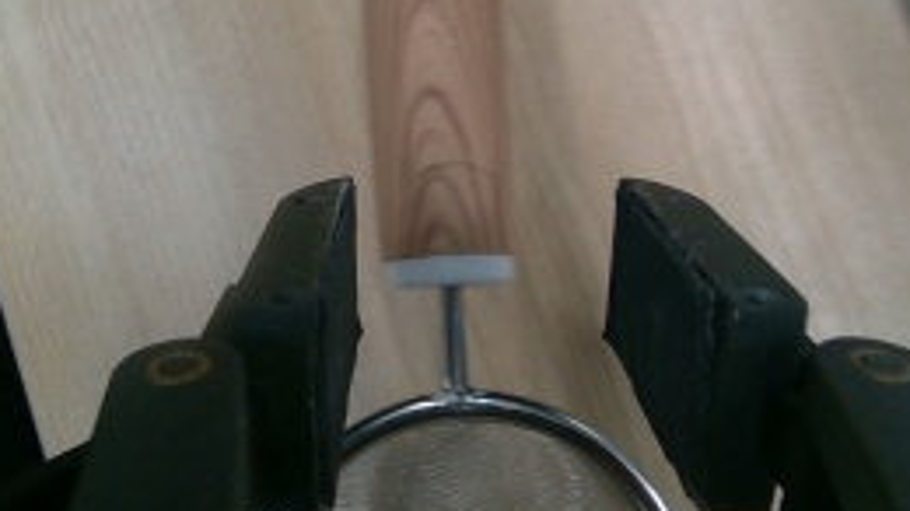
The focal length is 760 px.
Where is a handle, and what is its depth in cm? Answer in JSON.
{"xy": [435, 89], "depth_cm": 11.7}
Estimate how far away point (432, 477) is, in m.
0.140
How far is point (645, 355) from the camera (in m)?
0.092
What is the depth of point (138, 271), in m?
0.150
